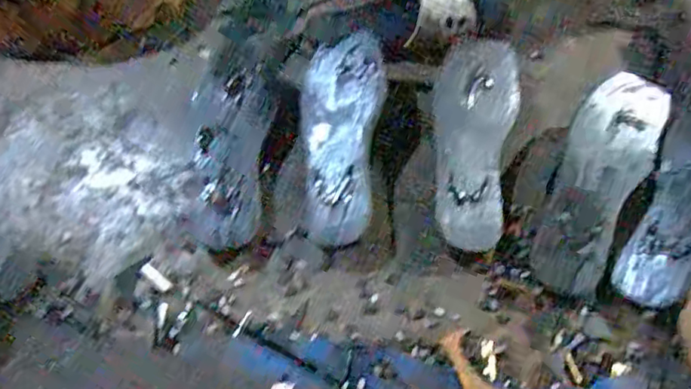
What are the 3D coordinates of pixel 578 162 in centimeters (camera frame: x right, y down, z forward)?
(24.2, -3.3, 61.3)

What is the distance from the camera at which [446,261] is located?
604 millimetres

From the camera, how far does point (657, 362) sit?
54.2 centimetres

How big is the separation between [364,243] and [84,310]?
0.959 feet

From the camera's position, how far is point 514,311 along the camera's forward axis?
579 millimetres

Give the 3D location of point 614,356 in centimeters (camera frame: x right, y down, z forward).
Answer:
(25.0, 15.1, 55.0)

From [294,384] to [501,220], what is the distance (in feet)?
0.867

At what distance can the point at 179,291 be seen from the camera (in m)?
0.612

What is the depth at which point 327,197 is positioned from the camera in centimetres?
62.7

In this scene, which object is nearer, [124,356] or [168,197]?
[124,356]

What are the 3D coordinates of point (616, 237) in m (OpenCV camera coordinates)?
(0.269, 0.043, 0.588)

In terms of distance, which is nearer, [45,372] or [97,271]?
[45,372]

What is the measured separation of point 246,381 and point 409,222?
22.5 centimetres

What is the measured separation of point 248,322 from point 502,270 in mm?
260

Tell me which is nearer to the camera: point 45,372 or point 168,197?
point 45,372

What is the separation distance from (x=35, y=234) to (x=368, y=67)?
1.351ft

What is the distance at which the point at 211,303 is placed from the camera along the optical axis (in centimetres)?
60.1

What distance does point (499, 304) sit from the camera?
582 millimetres

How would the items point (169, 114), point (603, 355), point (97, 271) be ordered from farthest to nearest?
point (169, 114)
point (97, 271)
point (603, 355)

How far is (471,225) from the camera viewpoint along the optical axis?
2.015 ft

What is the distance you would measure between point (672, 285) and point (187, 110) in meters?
0.554

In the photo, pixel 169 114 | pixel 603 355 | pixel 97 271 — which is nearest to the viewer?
pixel 603 355

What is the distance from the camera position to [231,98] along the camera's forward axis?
69.2 centimetres
